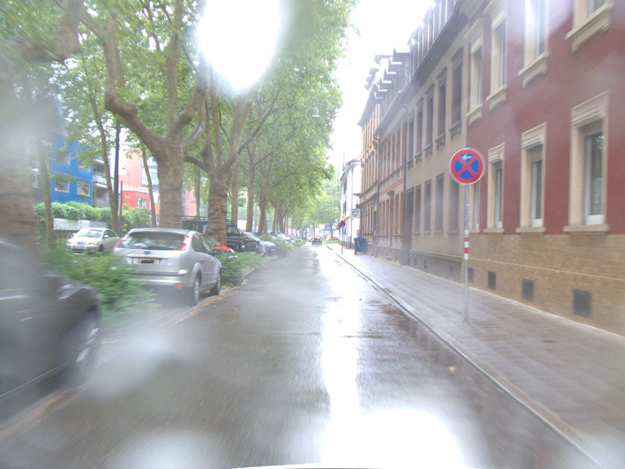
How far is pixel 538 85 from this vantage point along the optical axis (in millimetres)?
12838

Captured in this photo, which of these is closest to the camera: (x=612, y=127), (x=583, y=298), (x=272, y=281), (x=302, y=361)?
(x=302, y=361)

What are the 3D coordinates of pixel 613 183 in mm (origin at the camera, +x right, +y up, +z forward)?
(4544, 732, 9403)

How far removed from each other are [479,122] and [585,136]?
22.8ft

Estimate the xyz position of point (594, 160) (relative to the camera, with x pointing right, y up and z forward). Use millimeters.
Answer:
(4817, 1212, 10635)

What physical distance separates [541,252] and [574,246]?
1.50m

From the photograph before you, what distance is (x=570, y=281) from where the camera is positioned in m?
10.8

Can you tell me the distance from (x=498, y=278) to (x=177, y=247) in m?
7.62

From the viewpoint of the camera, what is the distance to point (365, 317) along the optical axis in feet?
37.7

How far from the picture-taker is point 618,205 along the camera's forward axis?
9241 mm

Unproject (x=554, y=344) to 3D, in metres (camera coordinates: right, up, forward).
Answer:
(3.21, -1.38, 8.30)

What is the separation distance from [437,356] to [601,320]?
3444mm

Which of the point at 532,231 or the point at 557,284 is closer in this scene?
the point at 557,284

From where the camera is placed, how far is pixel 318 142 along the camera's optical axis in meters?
54.8

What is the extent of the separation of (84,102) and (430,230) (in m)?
23.0

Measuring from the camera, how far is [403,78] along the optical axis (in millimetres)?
10751

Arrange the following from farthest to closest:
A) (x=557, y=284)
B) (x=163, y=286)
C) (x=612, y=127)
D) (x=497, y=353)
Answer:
(x=163, y=286) > (x=557, y=284) > (x=612, y=127) > (x=497, y=353)

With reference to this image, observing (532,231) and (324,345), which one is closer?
(324,345)

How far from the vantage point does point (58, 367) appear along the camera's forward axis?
18.7 feet

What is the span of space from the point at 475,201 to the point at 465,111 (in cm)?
294

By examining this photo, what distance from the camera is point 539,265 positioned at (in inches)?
488

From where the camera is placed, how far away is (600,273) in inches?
382
